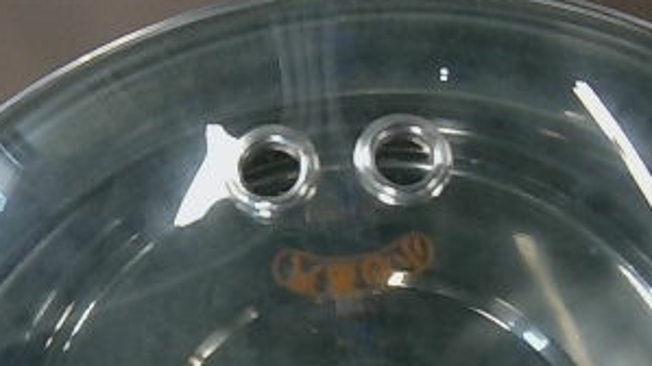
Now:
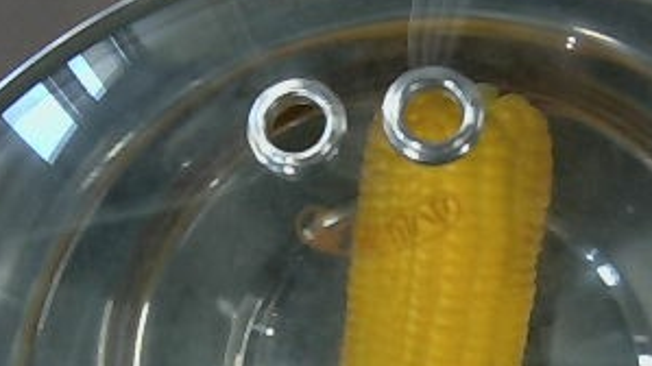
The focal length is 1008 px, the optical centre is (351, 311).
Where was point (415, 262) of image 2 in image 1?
moved
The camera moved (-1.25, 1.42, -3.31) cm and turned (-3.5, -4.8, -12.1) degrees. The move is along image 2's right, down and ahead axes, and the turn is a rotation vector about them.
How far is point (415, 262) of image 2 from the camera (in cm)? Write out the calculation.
Same point in image 1: it moved, so can't triangulate
Estimated depth ≈ 25.5 cm
